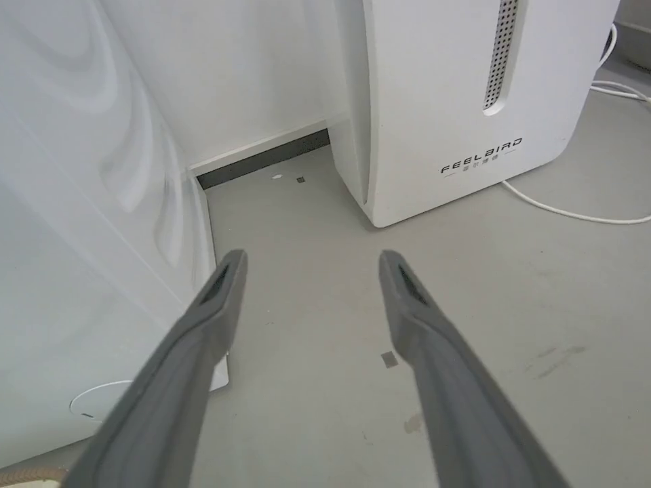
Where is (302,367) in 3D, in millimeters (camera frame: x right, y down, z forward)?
(-34, 176, 475)

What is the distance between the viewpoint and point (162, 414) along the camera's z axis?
2.35 inches

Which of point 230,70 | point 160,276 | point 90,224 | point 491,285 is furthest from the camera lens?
point 230,70

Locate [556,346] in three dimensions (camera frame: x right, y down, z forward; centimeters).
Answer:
(29.5, 13.1, 43.6)

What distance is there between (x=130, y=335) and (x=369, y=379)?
298 millimetres

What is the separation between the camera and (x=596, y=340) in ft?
1.415

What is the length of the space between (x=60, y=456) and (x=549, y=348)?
2.177ft

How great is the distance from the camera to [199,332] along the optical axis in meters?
0.078

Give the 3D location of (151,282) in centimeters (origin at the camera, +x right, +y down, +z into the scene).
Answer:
(-16.9, 3.7, 31.3)

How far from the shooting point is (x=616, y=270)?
484 mm

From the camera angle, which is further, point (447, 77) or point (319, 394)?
point (319, 394)

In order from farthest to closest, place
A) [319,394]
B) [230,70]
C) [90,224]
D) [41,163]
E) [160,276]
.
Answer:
1. [230,70]
2. [319,394]
3. [160,276]
4. [90,224]
5. [41,163]

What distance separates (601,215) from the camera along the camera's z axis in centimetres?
54.7

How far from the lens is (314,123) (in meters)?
0.781

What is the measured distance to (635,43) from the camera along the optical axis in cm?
80.7

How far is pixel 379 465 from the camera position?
38.4 centimetres

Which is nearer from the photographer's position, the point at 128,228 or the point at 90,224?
the point at 90,224

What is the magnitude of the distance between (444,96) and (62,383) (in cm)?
54.8

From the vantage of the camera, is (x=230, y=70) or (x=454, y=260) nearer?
(x=454, y=260)

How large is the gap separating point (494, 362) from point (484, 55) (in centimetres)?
38.2

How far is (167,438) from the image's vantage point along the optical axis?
2.23 inches

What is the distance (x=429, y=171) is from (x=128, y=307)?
1.472 feet

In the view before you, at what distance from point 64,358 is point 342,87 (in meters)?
0.451
